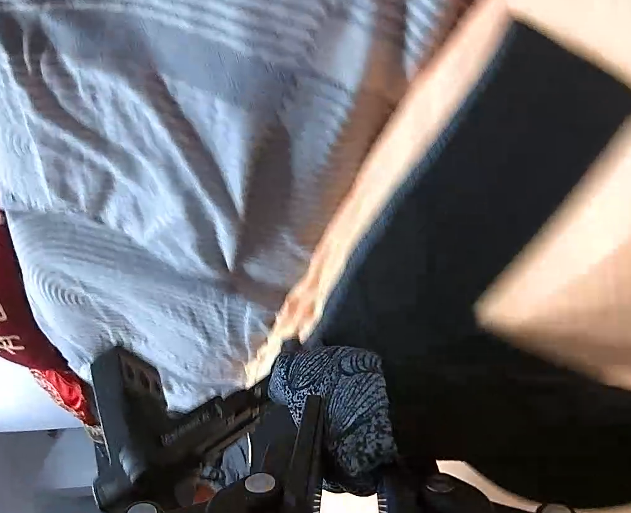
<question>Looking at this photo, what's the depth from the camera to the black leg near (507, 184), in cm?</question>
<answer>22.9 cm.</answer>
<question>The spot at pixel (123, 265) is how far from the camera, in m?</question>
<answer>0.506 m.</answer>
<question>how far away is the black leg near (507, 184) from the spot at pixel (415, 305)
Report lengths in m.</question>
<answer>0.128 m.</answer>
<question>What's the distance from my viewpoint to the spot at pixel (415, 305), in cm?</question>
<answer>31.0 cm.</answer>
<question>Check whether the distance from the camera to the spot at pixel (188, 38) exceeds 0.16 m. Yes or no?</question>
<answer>Yes.</answer>
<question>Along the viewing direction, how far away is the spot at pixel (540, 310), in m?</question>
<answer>0.203 m.</answer>
